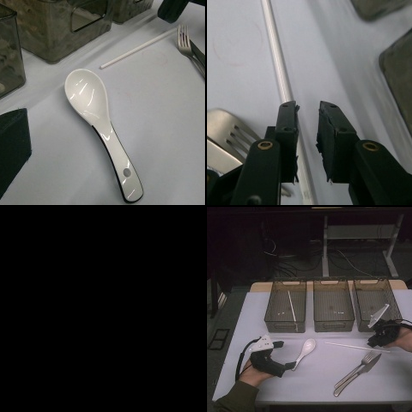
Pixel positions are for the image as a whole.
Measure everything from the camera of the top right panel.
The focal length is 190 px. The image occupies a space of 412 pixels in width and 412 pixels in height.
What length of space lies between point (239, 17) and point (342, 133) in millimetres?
123

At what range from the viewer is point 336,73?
14.1 centimetres

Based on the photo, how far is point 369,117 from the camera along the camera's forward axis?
5.50 inches

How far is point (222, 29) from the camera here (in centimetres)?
13.7

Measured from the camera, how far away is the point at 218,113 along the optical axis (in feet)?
0.42

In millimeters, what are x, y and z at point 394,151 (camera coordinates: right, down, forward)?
(60, 35, 139)

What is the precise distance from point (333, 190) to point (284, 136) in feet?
0.27

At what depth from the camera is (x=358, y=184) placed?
0.07 metres

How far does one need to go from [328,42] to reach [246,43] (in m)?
0.06

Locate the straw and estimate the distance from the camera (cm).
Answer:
(279, 73), 13.7 cm

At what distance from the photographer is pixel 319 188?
0.13 meters

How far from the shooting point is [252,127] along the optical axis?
131 millimetres

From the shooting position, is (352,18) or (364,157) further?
(352,18)

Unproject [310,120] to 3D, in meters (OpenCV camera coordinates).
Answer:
(0.000, 0.013, 0.135)

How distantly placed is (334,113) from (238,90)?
82 mm

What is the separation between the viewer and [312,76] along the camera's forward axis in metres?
0.14

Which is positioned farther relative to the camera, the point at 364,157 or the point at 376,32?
the point at 376,32
